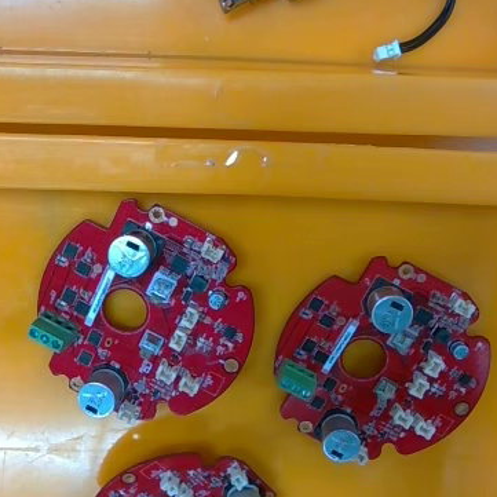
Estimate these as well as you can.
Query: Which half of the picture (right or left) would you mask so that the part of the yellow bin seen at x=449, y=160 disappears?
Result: right
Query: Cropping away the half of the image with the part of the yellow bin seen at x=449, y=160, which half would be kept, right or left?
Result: left
